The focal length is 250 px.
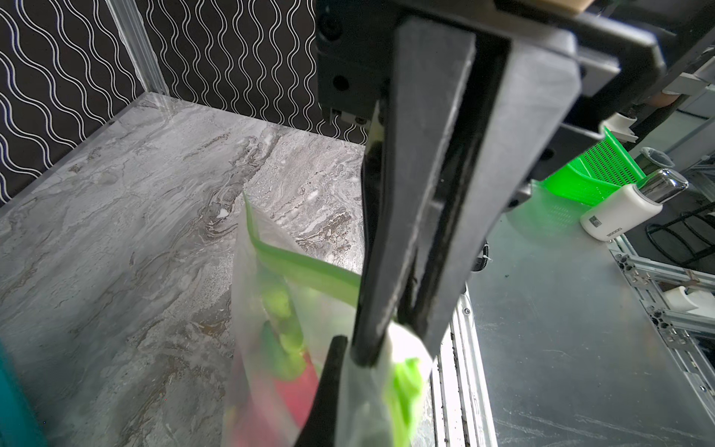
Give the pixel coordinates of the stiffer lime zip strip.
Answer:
[306, 267]

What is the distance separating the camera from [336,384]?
0.071 meters

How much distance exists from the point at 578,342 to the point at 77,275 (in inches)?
33.25

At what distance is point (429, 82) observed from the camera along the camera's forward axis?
0.060m

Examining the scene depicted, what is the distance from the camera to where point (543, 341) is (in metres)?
0.448

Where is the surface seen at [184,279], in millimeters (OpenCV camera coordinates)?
(-269, 103, 401)

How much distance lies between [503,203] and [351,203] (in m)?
0.506

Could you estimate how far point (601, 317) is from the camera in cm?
50.4

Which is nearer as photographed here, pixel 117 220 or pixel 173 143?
pixel 117 220

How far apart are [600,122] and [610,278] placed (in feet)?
2.386

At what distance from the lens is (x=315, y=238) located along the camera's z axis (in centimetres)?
49.1

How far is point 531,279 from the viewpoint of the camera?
0.528 metres

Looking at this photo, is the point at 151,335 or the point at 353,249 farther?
the point at 353,249

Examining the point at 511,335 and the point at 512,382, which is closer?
the point at 512,382

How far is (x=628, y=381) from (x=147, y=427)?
2.421ft

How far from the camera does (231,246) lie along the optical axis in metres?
0.450

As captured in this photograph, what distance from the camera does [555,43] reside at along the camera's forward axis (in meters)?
0.064

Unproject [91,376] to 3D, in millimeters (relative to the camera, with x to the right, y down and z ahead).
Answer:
(-326, 194, 311)
